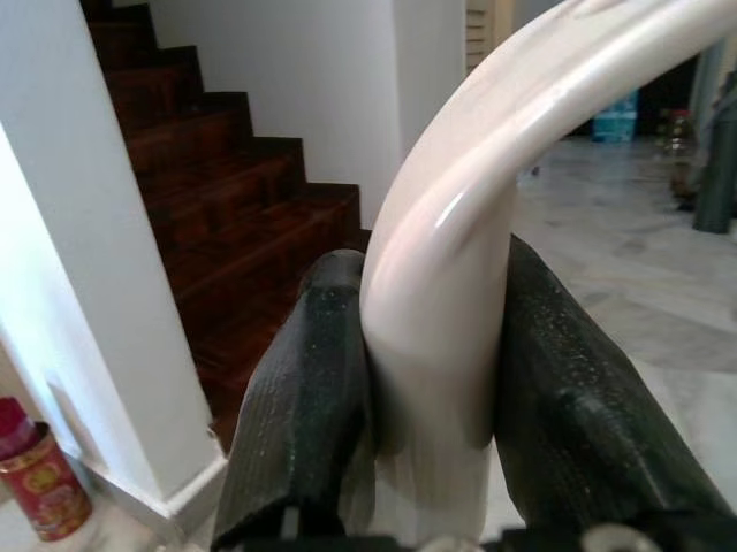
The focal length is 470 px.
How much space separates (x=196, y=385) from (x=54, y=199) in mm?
409

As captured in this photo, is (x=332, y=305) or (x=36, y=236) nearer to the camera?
(x=332, y=305)

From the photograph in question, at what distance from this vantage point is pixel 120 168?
0.700m

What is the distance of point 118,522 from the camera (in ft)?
3.104

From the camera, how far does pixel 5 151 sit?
599 mm

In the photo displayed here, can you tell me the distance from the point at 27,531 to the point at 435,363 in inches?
49.53

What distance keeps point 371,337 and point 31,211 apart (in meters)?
0.757

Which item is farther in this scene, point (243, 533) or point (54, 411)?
point (54, 411)

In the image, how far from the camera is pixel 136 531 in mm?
922

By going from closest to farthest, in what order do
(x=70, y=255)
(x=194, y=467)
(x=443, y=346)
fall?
1. (x=443, y=346)
2. (x=70, y=255)
3. (x=194, y=467)

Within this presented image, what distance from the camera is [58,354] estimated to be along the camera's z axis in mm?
843

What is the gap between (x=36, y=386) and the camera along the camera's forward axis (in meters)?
0.991

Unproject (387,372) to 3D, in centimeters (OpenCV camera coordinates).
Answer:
(0.2, 1.4, 6.4)

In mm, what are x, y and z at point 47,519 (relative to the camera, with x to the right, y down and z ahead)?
(-624, 488, 897)

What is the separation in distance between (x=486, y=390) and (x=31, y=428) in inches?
41.89

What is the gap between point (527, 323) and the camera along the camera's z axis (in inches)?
2.45

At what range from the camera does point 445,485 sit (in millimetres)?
75

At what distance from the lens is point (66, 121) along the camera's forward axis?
0.628 meters

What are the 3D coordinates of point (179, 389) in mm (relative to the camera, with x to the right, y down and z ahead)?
(-348, 221, 842)

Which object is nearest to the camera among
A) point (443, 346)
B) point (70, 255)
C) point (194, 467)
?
point (443, 346)

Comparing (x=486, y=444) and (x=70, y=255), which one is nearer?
(x=486, y=444)

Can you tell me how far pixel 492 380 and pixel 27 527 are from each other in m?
1.271
